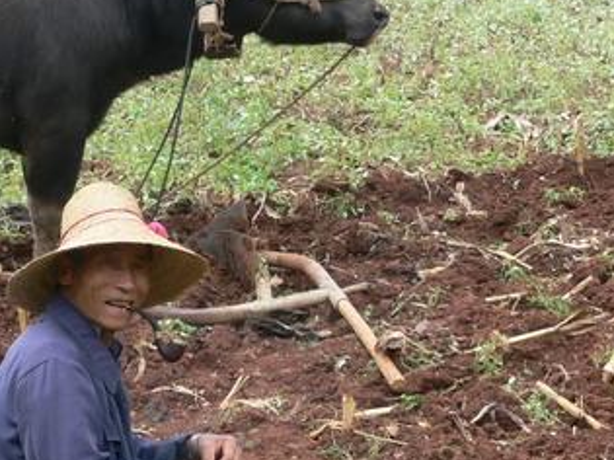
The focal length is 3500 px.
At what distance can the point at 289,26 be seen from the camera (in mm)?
15640

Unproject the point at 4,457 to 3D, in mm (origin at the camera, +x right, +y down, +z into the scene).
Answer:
(-702, 529, 8125)

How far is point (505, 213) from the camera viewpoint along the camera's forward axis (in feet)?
51.0

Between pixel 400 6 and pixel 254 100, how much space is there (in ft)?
15.5

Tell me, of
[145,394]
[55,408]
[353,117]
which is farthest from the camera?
[353,117]

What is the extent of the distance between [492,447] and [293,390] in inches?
53.4

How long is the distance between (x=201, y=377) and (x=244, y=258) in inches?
63.0

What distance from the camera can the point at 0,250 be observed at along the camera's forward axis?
15.5 metres

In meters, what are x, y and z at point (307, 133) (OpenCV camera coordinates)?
(0.00, -0.49, 17.91)

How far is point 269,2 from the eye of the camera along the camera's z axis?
15464mm

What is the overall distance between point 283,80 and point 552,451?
30.7ft

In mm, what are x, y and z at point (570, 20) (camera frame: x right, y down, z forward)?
(1684, -1343, 22592)

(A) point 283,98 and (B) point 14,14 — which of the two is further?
(A) point 283,98

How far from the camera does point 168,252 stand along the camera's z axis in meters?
8.10

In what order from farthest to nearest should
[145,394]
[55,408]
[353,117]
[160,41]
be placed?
1. [353,117]
2. [160,41]
3. [145,394]
4. [55,408]

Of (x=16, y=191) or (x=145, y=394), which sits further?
(x=16, y=191)

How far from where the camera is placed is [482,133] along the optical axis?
17830 mm

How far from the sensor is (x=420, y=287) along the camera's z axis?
14.1 m

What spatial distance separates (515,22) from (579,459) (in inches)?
471

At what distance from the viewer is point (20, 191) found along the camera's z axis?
663 inches

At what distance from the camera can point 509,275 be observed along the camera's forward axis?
14203 millimetres

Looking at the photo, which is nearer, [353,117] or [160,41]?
[160,41]

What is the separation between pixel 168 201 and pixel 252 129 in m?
1.95
